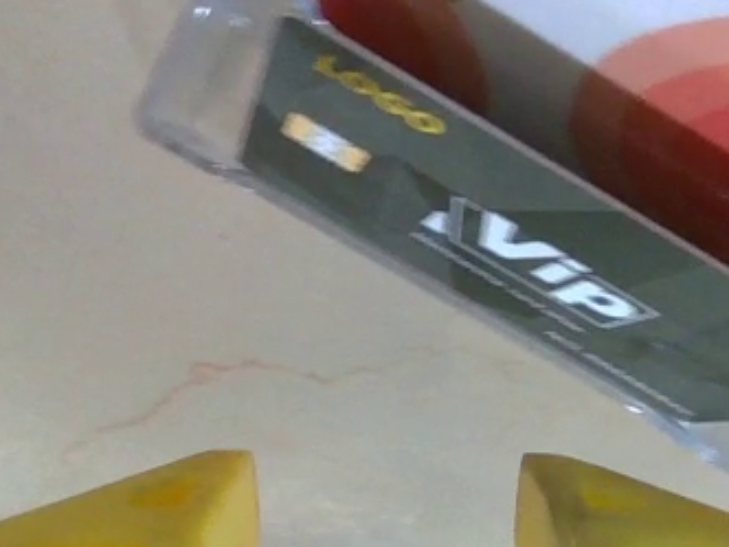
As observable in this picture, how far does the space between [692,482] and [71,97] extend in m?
0.123

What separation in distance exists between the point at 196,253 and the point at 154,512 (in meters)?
0.070

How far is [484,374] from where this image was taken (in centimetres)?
14.9

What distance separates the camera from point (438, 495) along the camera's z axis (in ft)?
0.508

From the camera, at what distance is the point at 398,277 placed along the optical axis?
0.473ft

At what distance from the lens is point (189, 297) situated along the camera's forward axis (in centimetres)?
14.6

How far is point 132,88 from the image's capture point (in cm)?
13.7

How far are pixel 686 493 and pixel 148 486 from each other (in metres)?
0.104

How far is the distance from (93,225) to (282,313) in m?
0.035

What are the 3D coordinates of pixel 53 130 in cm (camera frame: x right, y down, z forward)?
(-5.1, -2.3, 13.9)

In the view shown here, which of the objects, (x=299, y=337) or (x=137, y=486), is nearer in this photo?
(x=137, y=486)

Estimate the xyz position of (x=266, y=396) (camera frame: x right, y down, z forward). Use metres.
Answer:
(-0.017, 0.021, 0.151)

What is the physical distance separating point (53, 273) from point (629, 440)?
0.102m

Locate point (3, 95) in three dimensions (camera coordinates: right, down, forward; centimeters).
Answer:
(-5.9, -2.9, 13.8)

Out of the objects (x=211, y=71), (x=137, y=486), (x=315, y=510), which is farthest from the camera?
(x=315, y=510)

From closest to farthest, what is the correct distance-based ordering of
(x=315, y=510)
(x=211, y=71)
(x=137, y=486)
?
(x=137, y=486) → (x=211, y=71) → (x=315, y=510)

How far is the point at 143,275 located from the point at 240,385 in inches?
0.98

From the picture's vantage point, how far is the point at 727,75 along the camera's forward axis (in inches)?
3.05

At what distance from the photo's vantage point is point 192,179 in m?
0.141

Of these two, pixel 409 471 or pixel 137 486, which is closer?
pixel 137 486

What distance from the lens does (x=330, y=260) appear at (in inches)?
5.66

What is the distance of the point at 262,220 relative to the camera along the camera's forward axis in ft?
0.468
